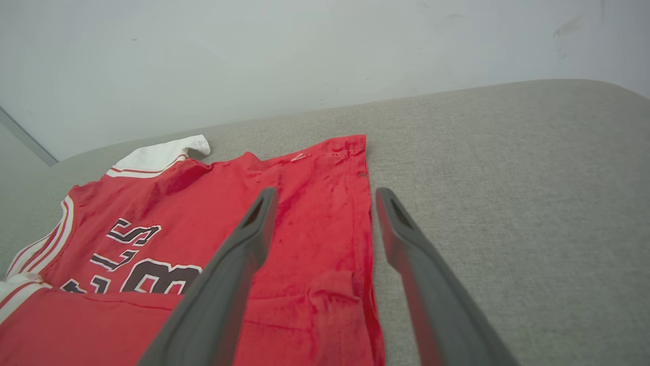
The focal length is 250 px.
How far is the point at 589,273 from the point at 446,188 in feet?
0.353

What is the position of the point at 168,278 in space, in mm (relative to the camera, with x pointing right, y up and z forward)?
(-132, -86, 209)

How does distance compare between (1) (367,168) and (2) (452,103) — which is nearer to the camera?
(1) (367,168)

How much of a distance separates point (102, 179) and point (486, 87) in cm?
59.4

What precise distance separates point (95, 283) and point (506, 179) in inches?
15.16

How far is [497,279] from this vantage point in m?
0.158

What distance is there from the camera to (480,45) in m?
0.459

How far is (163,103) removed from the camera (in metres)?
0.630

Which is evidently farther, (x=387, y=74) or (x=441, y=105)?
(x=387, y=74)

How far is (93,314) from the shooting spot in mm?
196

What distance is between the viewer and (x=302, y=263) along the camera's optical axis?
19.3 cm

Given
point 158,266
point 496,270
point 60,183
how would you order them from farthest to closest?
point 60,183 → point 158,266 → point 496,270

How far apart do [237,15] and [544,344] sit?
2.008 ft

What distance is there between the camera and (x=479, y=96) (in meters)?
0.337

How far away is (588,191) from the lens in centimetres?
18.9

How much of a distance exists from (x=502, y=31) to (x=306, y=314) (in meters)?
0.569

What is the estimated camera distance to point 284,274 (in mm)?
189

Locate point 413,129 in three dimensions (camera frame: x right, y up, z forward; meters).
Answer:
(0.110, 0.059, 0.299)

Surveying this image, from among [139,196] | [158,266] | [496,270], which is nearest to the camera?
[496,270]

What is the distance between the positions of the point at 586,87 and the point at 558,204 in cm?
25.2

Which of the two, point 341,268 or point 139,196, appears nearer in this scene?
point 341,268

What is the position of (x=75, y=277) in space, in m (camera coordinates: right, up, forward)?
(-0.243, -0.099, 0.231)

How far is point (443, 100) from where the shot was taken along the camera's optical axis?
34.9cm
